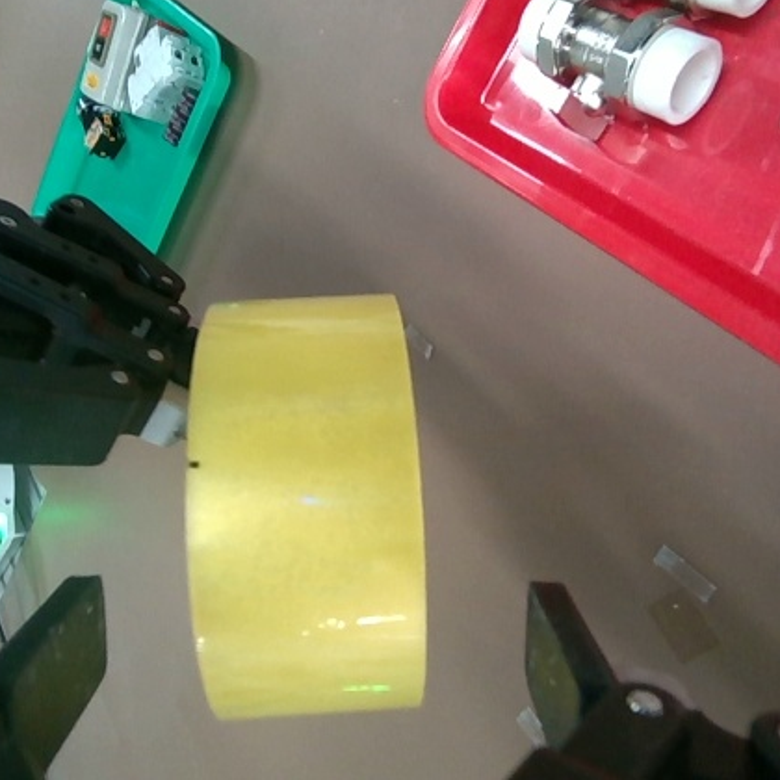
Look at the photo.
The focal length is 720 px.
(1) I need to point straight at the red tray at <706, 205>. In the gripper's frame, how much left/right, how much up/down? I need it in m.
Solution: You'd move 0.181 meters to the right and 0.103 meters up.
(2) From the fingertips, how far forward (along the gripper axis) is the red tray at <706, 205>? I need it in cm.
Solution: Close to 20.7 centimeters.
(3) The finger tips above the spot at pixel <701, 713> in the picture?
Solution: Yes.
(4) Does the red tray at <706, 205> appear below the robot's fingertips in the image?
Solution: No.
